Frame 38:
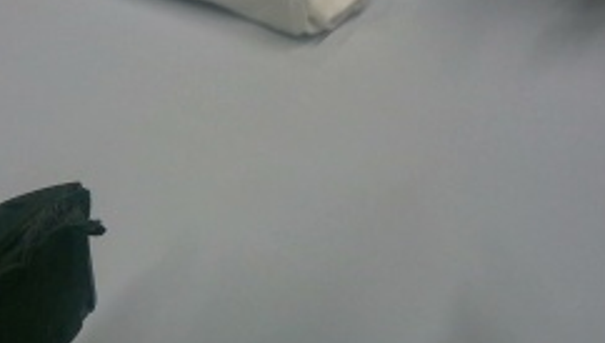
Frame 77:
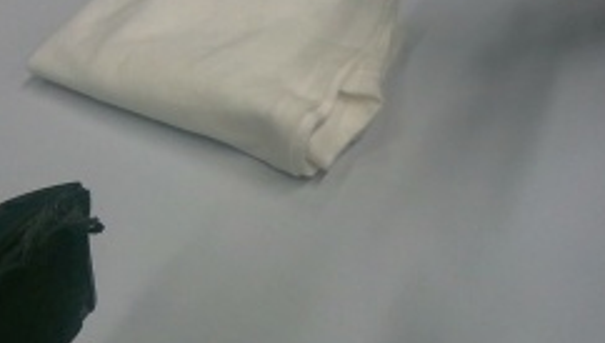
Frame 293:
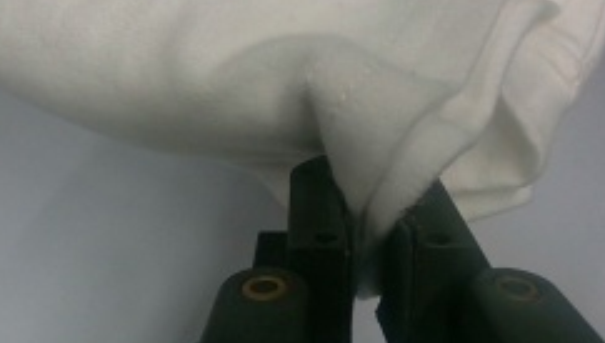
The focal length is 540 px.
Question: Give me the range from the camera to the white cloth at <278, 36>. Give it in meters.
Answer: 0.097 metres

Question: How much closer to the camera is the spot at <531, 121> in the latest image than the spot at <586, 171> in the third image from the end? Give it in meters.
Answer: 0.101 metres

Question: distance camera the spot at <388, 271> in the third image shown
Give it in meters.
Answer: 0.089 metres

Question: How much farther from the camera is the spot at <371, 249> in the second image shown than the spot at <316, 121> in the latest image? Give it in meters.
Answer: 0.138 metres

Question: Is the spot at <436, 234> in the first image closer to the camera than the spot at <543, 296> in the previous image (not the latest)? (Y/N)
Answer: Y

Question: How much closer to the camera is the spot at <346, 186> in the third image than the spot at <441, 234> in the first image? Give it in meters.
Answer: 0.087 metres

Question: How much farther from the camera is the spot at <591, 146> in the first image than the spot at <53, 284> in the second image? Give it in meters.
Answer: 0.137 metres

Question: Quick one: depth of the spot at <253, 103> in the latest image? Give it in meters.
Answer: 0.095 metres

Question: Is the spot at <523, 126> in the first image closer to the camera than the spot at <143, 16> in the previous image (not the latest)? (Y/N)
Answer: Y

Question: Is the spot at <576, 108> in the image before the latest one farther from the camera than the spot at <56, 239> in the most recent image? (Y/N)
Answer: Y

